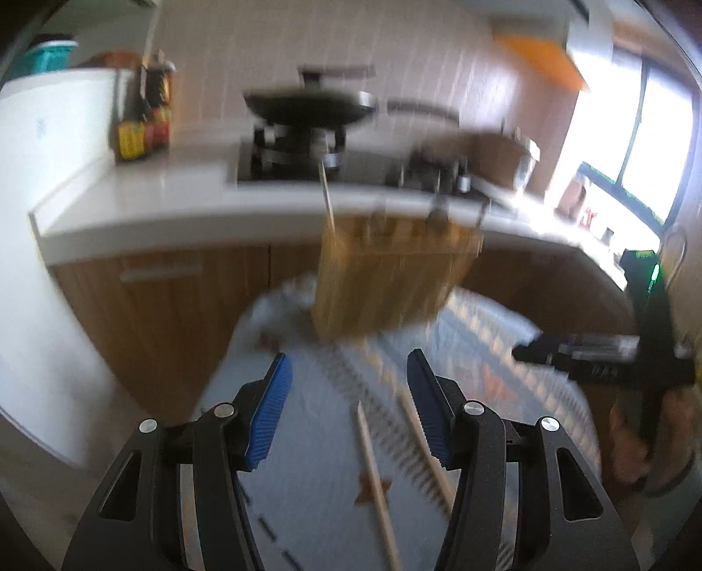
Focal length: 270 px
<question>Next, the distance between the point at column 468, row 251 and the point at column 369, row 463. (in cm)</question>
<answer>About 25.7 cm.</answer>
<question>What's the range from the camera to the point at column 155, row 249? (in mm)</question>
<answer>About 296 mm.</answer>
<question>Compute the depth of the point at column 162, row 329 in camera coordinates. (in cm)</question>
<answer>About 39.8 cm.</answer>
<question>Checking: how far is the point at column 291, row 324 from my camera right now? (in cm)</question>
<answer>About 33.7 cm.</answer>
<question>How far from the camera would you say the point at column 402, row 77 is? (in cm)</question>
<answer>About 72.6 cm.</answer>
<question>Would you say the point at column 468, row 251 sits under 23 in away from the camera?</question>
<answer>Yes.</answer>
